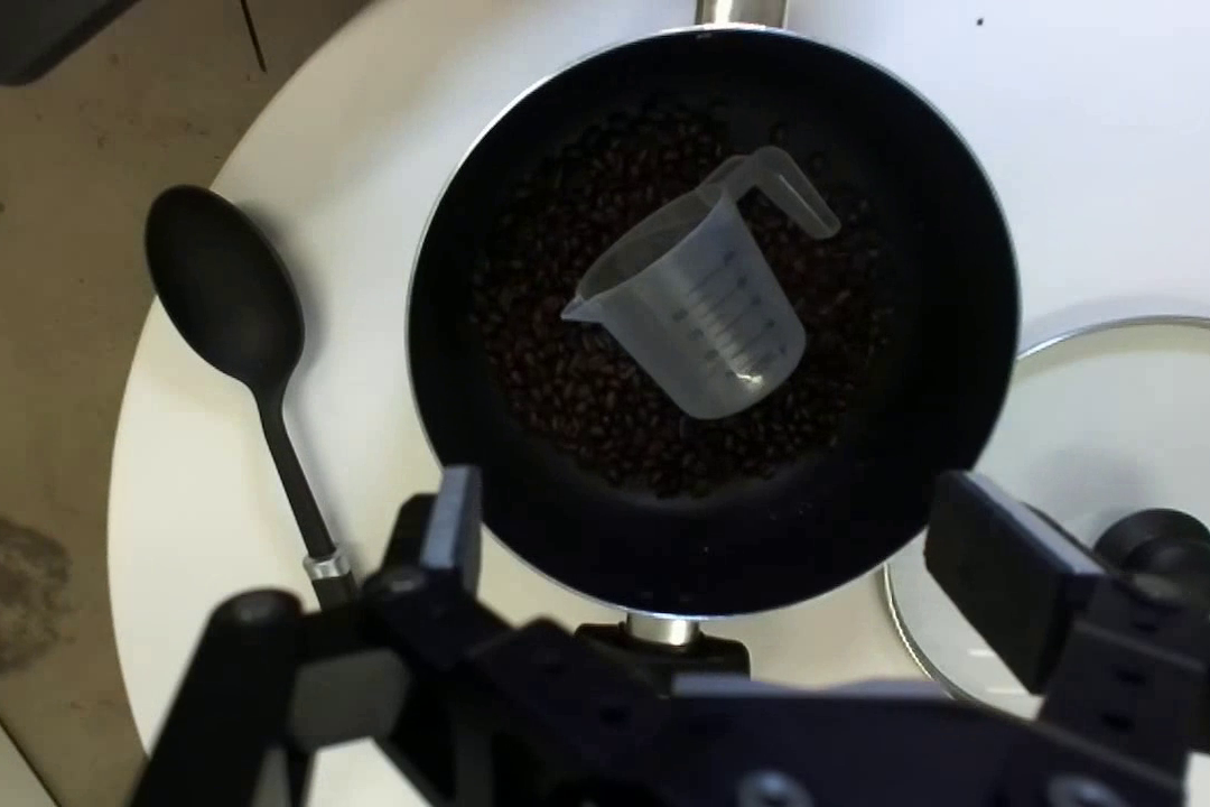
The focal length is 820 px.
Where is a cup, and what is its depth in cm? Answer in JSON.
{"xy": [709, 321], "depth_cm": 35.7}
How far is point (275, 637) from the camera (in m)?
0.100
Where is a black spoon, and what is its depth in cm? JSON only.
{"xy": [222, 279], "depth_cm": 40.8}
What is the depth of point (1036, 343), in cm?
42.1
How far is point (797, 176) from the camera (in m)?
0.383
